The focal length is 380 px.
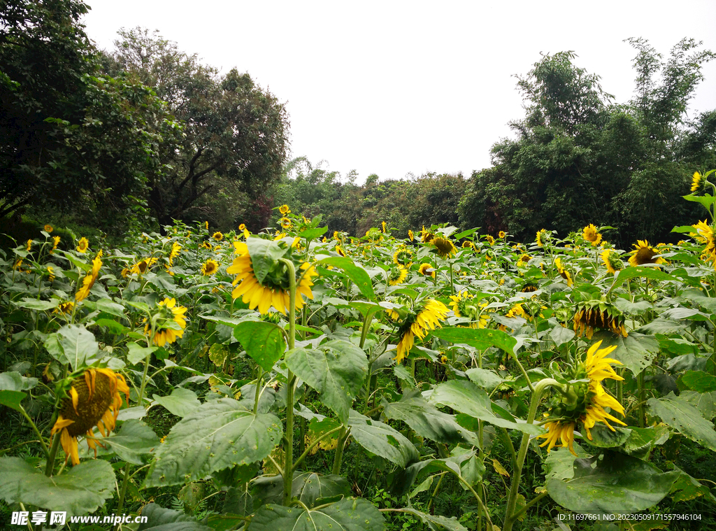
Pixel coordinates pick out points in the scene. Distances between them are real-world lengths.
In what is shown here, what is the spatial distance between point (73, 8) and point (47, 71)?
88 cm

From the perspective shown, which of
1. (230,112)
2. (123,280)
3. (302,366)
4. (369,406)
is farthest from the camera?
(230,112)

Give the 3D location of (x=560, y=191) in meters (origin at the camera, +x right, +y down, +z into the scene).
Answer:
(7.28, -2.66, 13.48)

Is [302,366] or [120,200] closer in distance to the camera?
[302,366]

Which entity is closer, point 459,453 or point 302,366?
point 302,366

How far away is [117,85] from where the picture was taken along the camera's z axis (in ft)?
16.1

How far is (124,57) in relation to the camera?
46.1 feet

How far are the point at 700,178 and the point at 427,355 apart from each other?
7.83 ft

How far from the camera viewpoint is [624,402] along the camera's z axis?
1496 mm

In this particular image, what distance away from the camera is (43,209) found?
399 centimetres

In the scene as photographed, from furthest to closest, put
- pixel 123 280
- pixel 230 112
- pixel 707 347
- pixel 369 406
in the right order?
pixel 230 112, pixel 123 280, pixel 369 406, pixel 707 347

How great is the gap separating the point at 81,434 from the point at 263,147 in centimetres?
1384

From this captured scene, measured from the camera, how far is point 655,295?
1719mm

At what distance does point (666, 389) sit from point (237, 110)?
14.5 metres

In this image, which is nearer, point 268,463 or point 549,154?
point 268,463

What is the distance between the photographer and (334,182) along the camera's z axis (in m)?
37.9

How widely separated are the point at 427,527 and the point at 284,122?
1466cm

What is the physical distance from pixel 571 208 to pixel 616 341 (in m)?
13.8

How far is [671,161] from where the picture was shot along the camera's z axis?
13.1 meters

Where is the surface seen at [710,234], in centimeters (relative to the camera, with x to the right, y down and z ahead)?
(142, -12, 151)

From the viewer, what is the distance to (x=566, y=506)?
645 millimetres

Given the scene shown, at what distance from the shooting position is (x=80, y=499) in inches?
22.6

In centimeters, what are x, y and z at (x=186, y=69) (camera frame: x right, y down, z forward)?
(-629, -718, 1375)
